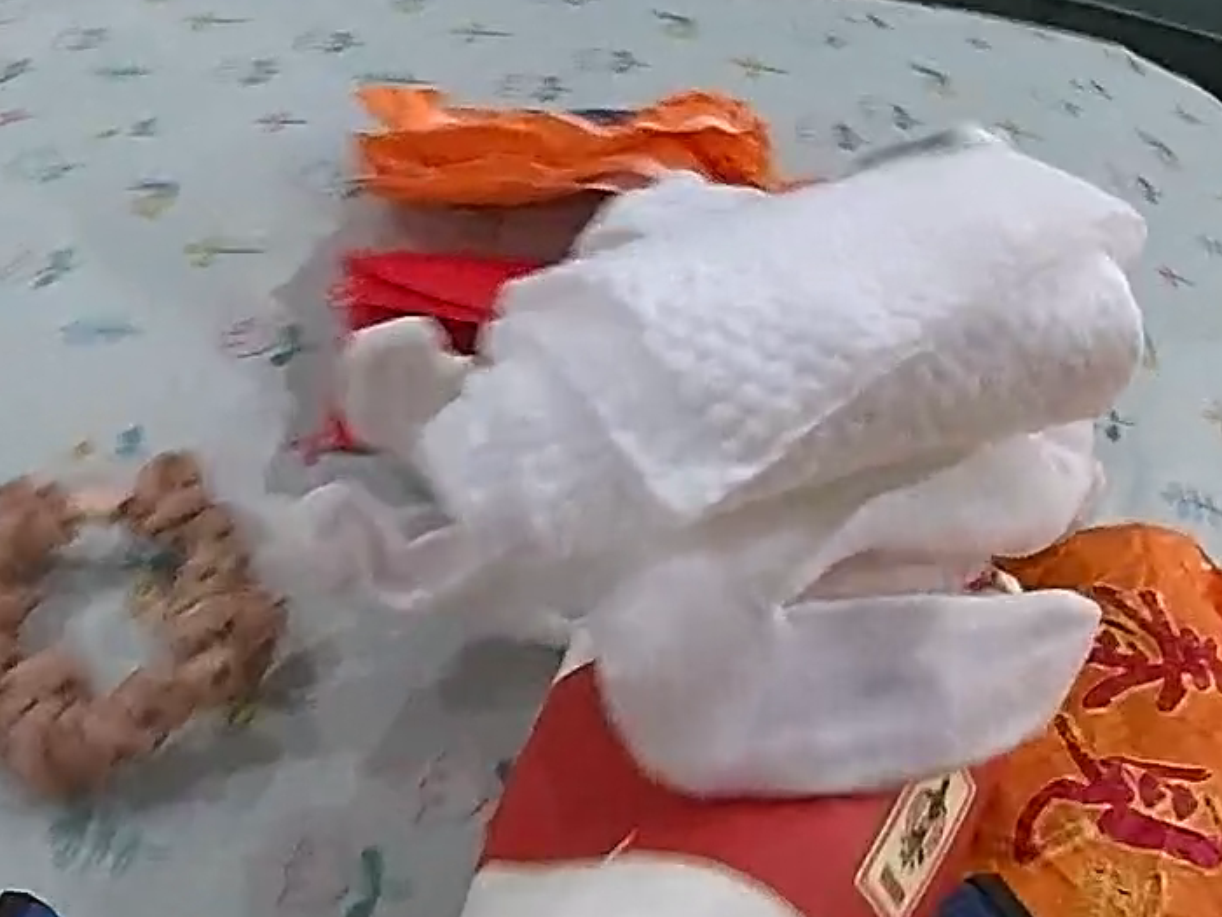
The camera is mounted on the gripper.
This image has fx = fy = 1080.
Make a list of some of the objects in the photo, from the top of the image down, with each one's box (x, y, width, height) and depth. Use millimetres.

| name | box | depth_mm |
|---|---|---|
| orange plastic bag | [356, 86, 421, 120] | 246 |
| white towel | [306, 145, 837, 648] | 120 |
| red packet | [318, 250, 220, 201] | 228 |

